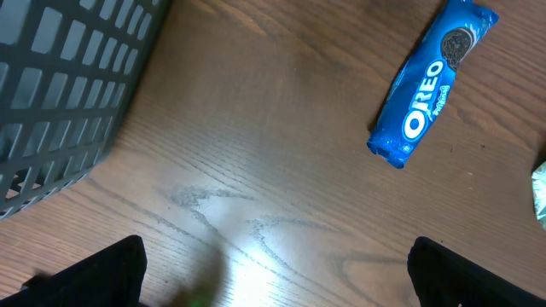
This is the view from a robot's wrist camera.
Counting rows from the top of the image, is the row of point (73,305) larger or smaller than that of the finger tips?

larger

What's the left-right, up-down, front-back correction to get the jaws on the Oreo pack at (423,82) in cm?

right 15.8, then up 1.2, then forward 22.5

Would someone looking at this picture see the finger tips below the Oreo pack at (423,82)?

yes

